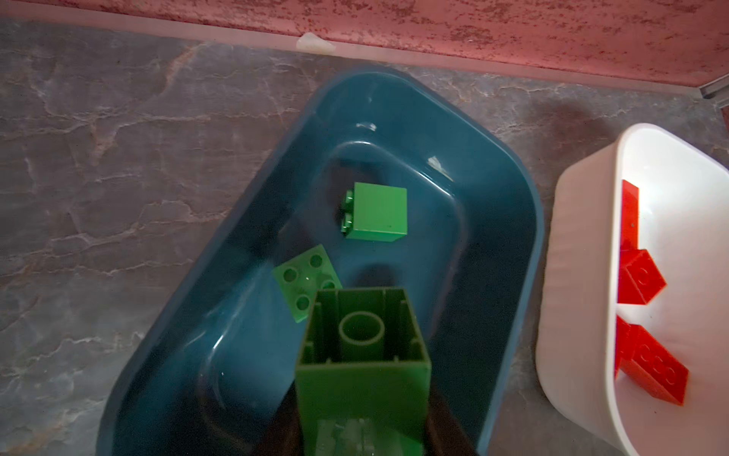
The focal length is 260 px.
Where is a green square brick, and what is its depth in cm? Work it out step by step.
Pixel: (305, 274)
Opposite edges: (284, 295), (334, 270)
Apparent span = √((334 - 284)² + (295 - 270)²) = 56 px
Actual span ≈ 3.1 cm
Depth = focal length · actual span / apparent span = 260 · 3.1 / 56 = 14.4 cm
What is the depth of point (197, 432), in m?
0.142
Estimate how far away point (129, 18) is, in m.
0.206
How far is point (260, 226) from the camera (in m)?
0.152
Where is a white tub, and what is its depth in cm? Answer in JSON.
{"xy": [583, 360], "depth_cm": 17.5}
